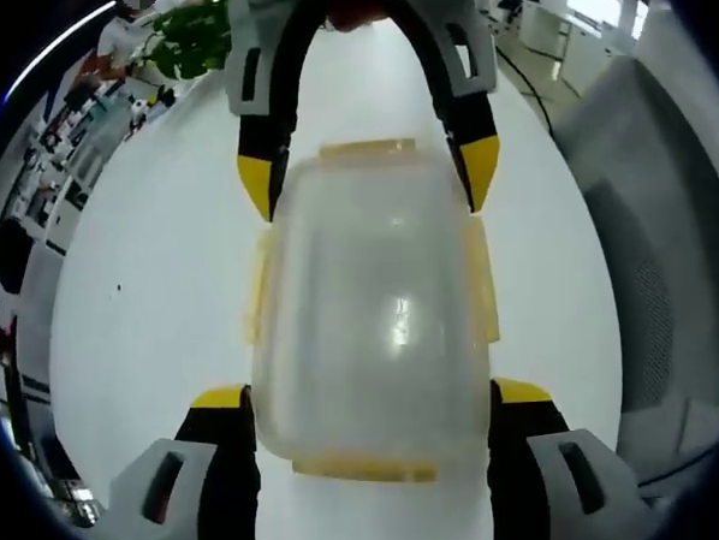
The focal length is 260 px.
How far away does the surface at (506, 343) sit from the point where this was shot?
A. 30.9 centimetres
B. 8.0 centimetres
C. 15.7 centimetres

C. 15.7 centimetres

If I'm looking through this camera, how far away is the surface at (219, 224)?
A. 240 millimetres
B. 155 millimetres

A. 240 millimetres

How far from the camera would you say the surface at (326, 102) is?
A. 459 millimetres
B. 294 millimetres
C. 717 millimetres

B. 294 millimetres

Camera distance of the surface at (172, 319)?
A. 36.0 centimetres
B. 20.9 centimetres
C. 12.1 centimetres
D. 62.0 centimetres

B. 20.9 centimetres

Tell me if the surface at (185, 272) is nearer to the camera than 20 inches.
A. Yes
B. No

A. Yes

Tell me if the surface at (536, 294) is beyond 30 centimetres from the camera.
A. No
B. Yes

A. No

